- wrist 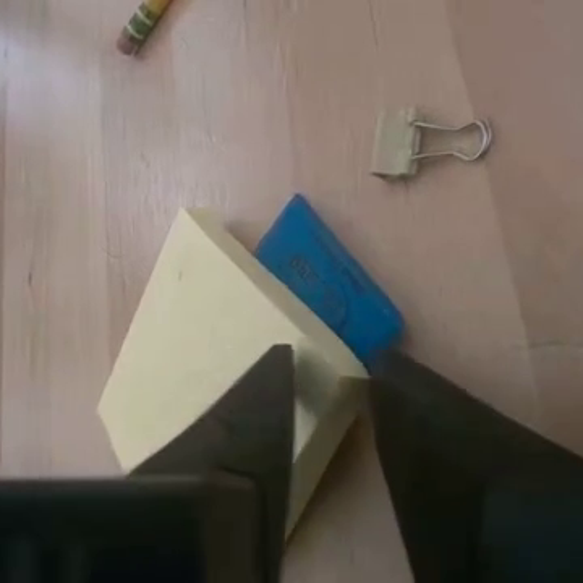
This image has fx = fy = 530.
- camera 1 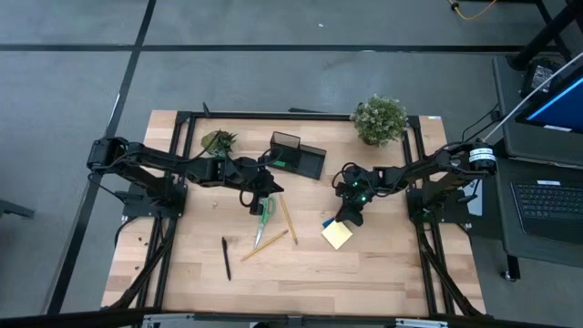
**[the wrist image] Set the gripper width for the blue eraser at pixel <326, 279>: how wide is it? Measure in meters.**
0.015

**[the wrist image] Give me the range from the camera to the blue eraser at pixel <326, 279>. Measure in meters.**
0.122

